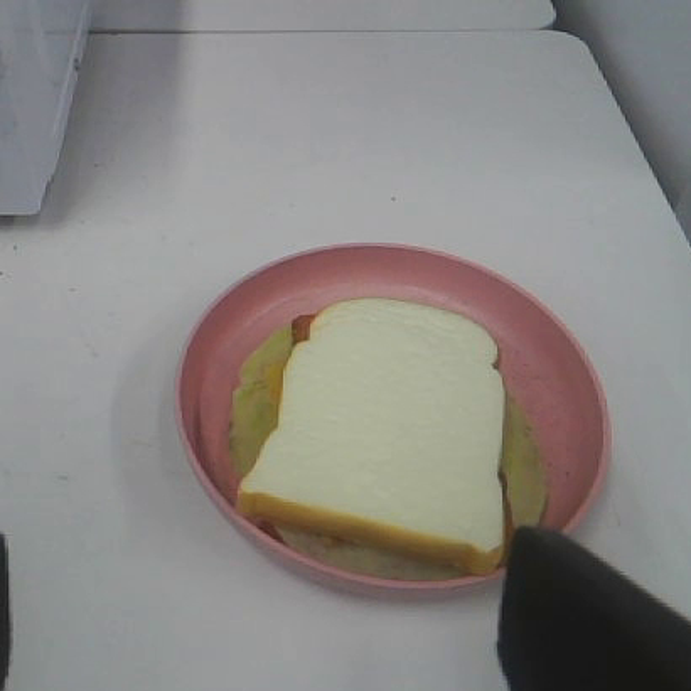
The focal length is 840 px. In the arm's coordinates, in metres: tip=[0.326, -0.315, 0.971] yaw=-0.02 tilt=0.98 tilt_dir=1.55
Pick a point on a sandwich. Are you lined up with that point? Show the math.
Sandwich: at (390, 430)
Going straight down, the gripper lands: below the image
Offset right in the image ≈ 0.066 m
Offset up in the image ≈ 0.149 m
Image right, in the arm's axes = (cos(yaw), sin(yaw)) = (cos(-0.02), sin(-0.02)) = (1.000, -0.020)
Image up, in the arm's axes = (-sin(yaw), cos(yaw)) = (0.020, 1.000)
Move = offset right * image right + offset up * image up = 0.066 * (1.000, -0.020) + 0.149 * (0.020, 1.000) = (0.069, 0.148) m
Target = tip + move = (0.326, -0.315) + (0.069, 0.148) = (0.395, -0.167) m
Length of the move = sqrt(0.069^2 + 0.148^2) = 0.163 m
Lined up (within 0.02 m)? 0.163 >= 0.02, so no
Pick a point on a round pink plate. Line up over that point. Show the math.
Round pink plate: at (214, 346)
Going straight down, the gripper lands: below the image
Offset right in the image ≈ -0.014 m
Offset up in the image ≈ 0.229 m
Image right, in the arm's axes = (cos(yaw), sin(yaw)) = (cos(-0.02), sin(-0.02)) = (1.000, -0.020)
Image up, in the arm's axes = (-sin(yaw), cos(yaw)) = (0.020, 1.000)
Move = offset right * image right + offset up * image up = -0.014 * (1.000, -0.020) + 0.229 * (0.020, 1.000) = (-0.009, 0.229) m
Target = tip + move = (0.326, -0.315) + (-0.009, 0.229) = (0.317, -0.086) m
Length of the move = sqrt((-0.009)^2 + 0.229^2) = 0.229 m
Lined up before moving (within 0.02 m)? 0.229 >= 0.02, so no
